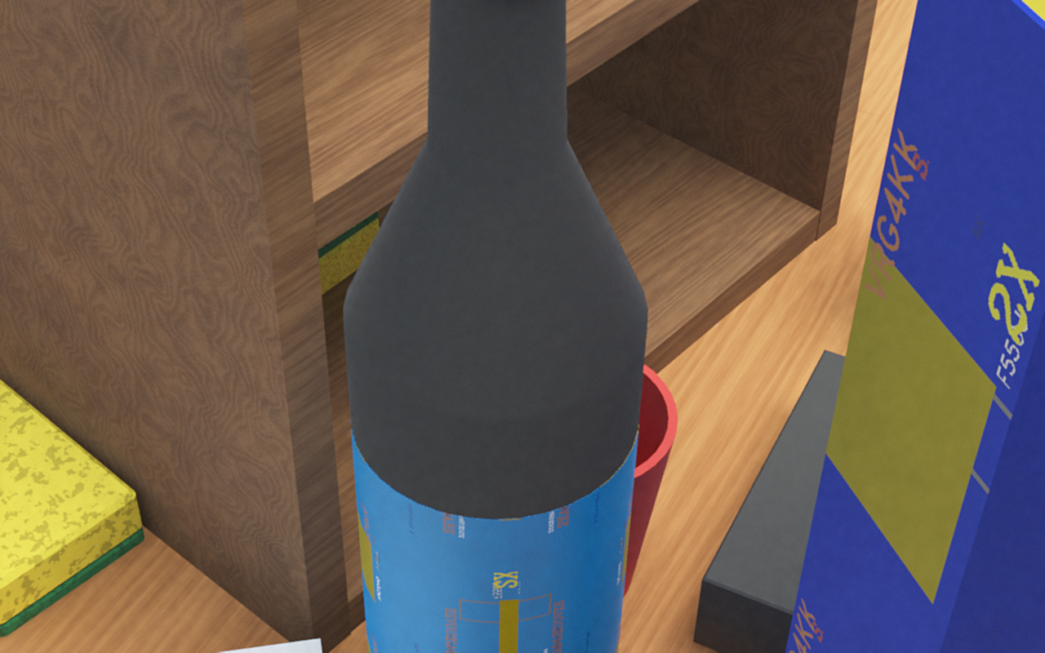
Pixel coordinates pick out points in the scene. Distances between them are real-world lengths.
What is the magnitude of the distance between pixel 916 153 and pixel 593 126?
43.9 cm

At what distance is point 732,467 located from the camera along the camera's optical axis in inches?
24.89

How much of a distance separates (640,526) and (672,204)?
0.689ft

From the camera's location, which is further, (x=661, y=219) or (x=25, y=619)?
(x=661, y=219)

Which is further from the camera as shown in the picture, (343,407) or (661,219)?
(661,219)

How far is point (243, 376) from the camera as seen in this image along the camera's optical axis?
0.49m

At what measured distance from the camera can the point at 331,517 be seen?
1.730ft

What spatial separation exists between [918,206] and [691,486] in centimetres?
30.1

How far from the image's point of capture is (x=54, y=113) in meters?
0.48

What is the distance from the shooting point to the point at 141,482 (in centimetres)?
58.6

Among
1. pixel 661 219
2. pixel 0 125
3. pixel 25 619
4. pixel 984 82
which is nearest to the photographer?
pixel 984 82

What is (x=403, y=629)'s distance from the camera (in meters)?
0.46

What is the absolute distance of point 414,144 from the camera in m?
0.47

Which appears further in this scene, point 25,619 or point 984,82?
point 25,619

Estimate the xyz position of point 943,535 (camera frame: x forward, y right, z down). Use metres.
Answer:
(0.358, 0.090, 0.045)

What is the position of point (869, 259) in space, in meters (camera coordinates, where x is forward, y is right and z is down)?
(0.360, 0.075, -0.014)

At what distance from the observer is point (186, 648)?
0.57 m

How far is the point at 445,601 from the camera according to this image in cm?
43.9

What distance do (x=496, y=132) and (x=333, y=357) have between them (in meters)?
0.30

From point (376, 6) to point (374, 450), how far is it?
0.537ft

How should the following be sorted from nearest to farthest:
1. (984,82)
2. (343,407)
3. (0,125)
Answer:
1. (984,82)
2. (0,125)
3. (343,407)

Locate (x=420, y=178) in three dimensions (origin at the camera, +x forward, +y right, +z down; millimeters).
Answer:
(383, -23, -34)

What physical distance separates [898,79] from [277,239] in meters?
0.47
